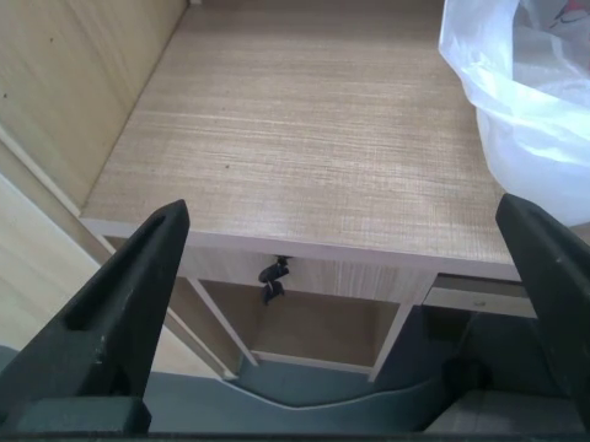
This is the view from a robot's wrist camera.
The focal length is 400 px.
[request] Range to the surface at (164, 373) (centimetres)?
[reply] Approximately 87.7 centimetres.
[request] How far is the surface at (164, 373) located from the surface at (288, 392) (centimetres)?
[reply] About 27.7 centimetres, straight-line.
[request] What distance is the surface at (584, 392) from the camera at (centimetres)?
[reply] Roughly 8.4 centimetres from the viewpoint.
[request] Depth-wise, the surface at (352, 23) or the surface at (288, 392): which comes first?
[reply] The nearer one is the surface at (352, 23).
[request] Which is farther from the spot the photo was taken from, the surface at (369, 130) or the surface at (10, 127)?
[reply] The surface at (369, 130), it's more distant.
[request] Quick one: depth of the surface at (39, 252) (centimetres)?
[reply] The depth is 35.2 centimetres.
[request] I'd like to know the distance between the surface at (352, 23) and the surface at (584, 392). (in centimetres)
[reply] 43.0 centimetres or so.
